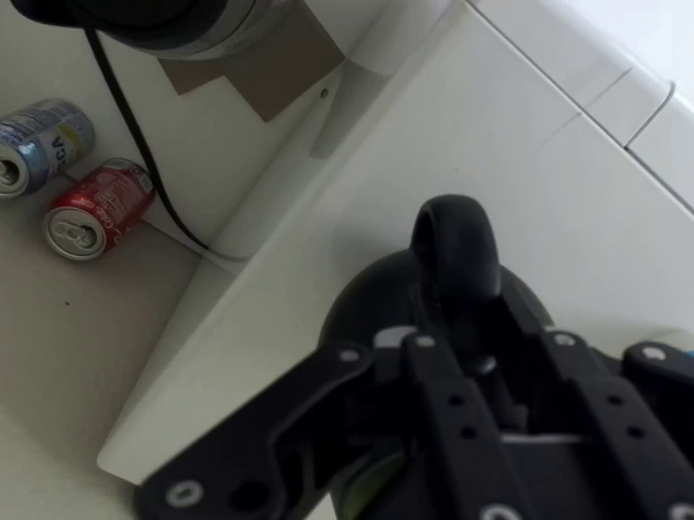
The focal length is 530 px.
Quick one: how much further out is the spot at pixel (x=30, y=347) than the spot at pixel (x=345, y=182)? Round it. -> 17 cm
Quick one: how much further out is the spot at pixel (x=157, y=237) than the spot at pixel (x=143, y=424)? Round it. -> 27 cm
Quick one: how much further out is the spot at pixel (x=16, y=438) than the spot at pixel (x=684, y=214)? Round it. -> 11 cm
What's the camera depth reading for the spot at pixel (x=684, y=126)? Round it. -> 24 cm
